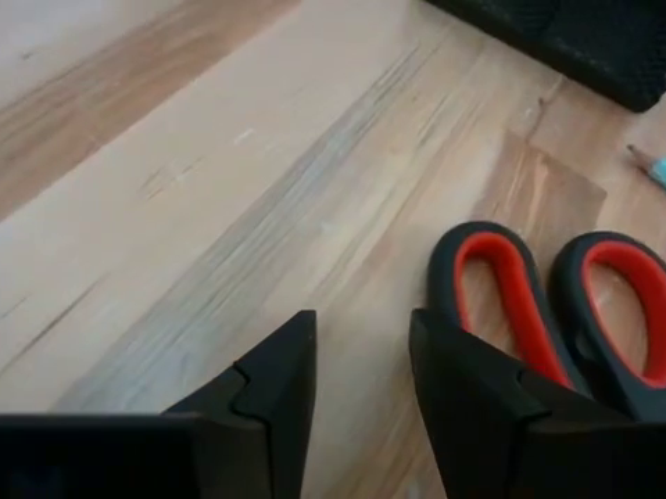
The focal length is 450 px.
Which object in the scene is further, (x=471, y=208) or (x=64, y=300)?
(x=471, y=208)

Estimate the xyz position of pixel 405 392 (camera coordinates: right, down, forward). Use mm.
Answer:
(18, 36, 113)

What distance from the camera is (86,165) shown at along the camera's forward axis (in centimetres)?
12.5

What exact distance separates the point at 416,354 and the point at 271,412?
0.162 ft

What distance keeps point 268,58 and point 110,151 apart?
0.211ft

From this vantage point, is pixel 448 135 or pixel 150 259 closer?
pixel 150 259

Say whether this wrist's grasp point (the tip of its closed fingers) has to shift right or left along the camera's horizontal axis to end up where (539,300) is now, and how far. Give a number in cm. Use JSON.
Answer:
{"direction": "right", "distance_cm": 4.8}

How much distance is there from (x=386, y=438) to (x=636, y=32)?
0.625ft

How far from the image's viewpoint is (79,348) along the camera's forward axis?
0.102m

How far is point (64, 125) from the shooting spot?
0.129 m

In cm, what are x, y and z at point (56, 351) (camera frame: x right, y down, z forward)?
(-6.3, 2.3, 10.1)

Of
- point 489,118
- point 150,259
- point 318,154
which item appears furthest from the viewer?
point 489,118

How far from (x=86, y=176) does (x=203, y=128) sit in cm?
3.7

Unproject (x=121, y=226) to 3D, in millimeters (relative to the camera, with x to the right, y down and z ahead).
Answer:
(-56, -6, 118)

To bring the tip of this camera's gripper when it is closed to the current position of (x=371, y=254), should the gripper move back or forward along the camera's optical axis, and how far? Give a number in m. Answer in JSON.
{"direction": "forward", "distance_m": 0.020}

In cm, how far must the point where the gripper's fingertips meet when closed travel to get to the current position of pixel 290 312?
2.1

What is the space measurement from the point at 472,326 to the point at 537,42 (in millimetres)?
127

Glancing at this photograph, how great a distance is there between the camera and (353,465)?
0.102 m

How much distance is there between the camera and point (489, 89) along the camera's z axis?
174mm

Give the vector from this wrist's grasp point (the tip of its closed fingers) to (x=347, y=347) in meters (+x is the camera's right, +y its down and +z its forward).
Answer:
(-0.005, 0.005, 0.006)

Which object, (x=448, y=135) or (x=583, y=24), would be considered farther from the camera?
(x=583, y=24)

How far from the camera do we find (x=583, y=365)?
11.9 cm

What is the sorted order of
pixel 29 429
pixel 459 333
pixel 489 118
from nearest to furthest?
1. pixel 29 429
2. pixel 459 333
3. pixel 489 118

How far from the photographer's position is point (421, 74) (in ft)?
0.560

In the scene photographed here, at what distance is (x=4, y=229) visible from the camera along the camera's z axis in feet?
0.366

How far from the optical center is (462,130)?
0.160 metres
